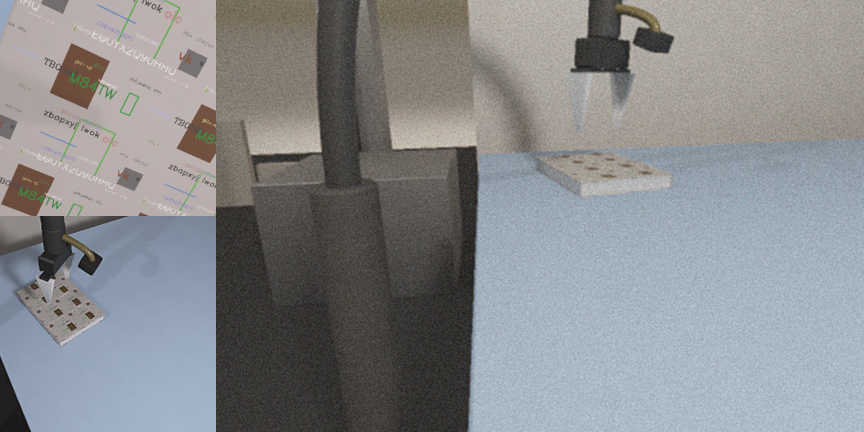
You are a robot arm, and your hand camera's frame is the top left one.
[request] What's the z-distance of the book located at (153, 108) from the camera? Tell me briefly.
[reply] 0.176 metres or so.
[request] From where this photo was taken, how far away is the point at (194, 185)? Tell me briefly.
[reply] The point at (194, 185) sits about 0.187 metres away.
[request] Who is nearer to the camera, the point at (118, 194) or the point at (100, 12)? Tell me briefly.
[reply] I'd say the point at (100, 12).
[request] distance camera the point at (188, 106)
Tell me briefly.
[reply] The depth is 0.175 metres.
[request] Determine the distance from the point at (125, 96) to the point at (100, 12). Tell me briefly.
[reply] Just about 0.035 metres.
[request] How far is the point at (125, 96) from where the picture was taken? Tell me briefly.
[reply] That's 0.175 metres.
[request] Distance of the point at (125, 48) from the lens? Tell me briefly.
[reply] Approximately 0.168 metres.
